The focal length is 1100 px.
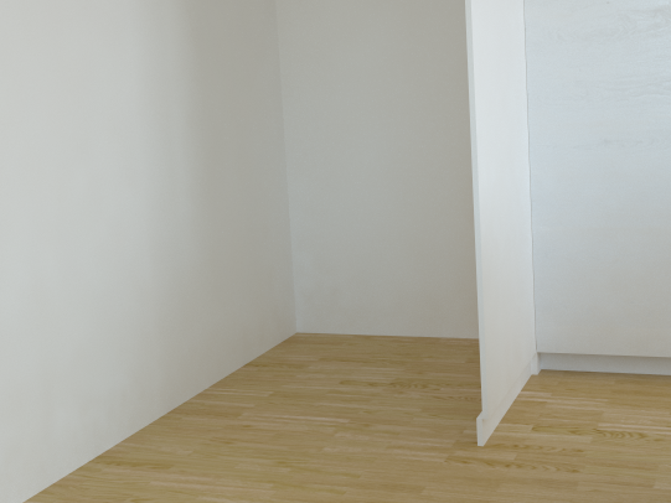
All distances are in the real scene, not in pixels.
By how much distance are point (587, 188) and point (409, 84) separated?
119 cm

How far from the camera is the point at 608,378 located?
4.73 meters

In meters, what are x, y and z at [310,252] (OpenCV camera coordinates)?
(-0.13, 0.00, 5.76)

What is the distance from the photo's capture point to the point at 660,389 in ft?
14.9

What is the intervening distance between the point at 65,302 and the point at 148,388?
27.4 inches

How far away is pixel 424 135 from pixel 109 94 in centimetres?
187

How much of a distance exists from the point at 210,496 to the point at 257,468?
28 cm

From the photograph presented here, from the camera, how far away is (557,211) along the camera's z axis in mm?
4688

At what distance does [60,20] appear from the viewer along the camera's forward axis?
149 inches

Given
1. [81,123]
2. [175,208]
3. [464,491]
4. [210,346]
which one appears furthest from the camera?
[210,346]

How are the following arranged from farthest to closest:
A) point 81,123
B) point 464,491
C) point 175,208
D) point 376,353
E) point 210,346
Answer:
point 376,353, point 210,346, point 175,208, point 81,123, point 464,491

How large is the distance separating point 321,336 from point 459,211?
0.98 m

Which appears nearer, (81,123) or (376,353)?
(81,123)

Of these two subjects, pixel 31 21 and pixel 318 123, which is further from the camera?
pixel 318 123

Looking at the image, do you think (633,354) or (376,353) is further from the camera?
(376,353)

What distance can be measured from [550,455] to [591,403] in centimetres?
63

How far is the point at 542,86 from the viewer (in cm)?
462

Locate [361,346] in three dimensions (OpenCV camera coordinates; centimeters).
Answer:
(13, 47, 549)

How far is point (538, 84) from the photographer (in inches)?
182

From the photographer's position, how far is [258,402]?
4.62 metres

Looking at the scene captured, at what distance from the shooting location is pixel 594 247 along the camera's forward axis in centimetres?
466

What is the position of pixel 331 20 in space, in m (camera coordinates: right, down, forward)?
(-0.02, -1.16, 5.51)

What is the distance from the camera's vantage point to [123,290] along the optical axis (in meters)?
4.19
